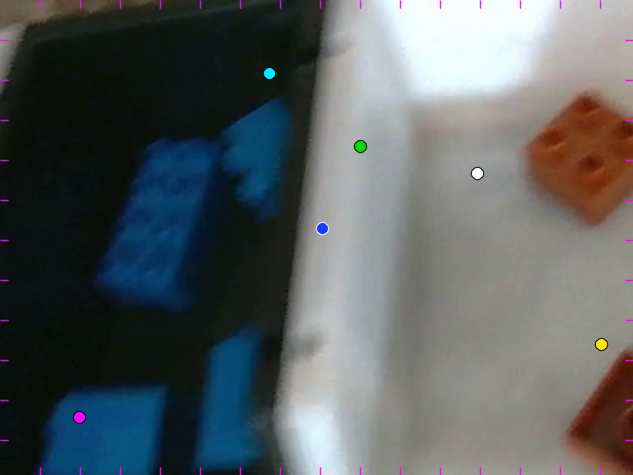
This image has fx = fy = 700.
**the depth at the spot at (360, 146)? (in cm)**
19.1

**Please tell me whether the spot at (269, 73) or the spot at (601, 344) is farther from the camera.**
spot at (269, 73)

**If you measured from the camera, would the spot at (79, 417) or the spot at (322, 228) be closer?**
spot at (322, 228)

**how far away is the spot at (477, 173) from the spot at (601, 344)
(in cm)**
7.8

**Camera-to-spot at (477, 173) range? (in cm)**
25.3

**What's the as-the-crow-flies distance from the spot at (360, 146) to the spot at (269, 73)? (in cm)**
7.0

